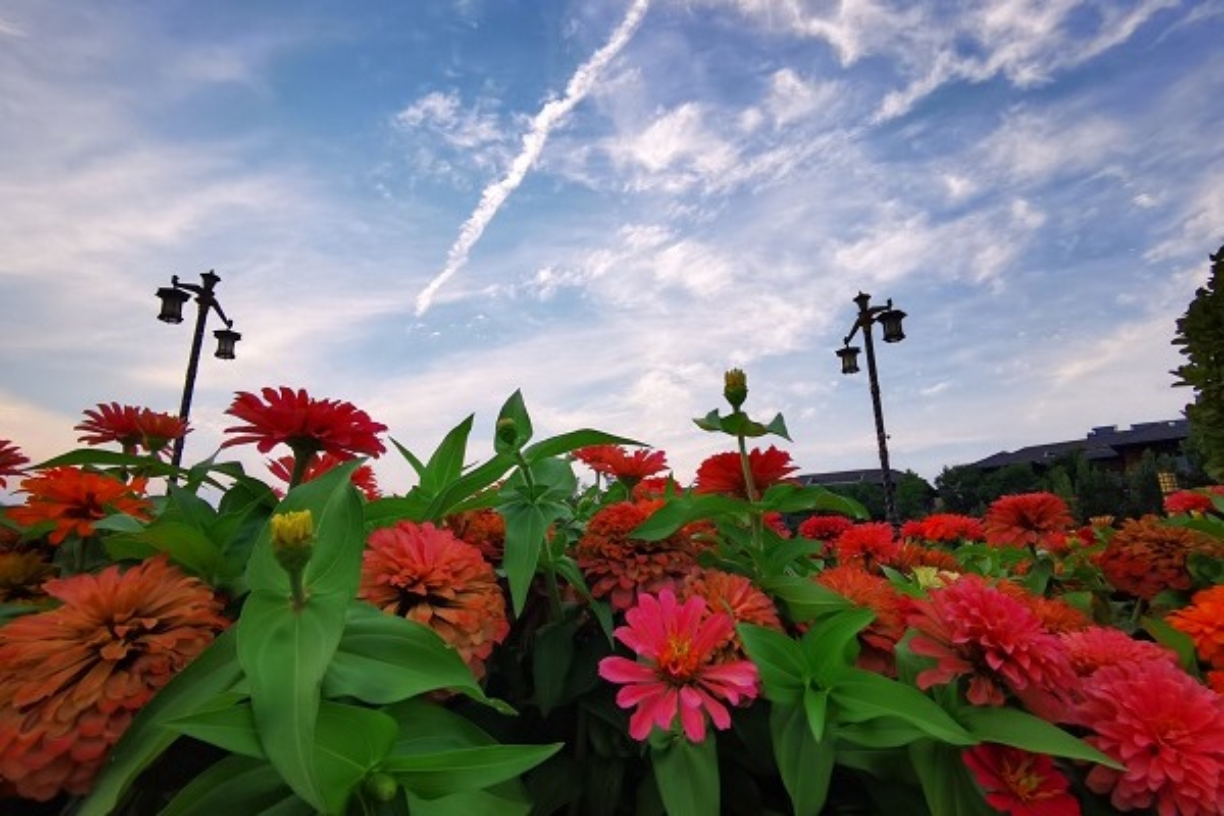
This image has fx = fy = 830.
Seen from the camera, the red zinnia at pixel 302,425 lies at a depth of 49.6 cm.
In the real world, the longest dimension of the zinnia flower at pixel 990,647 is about 8.6 cm.
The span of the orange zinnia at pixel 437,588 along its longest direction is 8.3 cm.
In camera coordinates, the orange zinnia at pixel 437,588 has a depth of 40.8 cm.
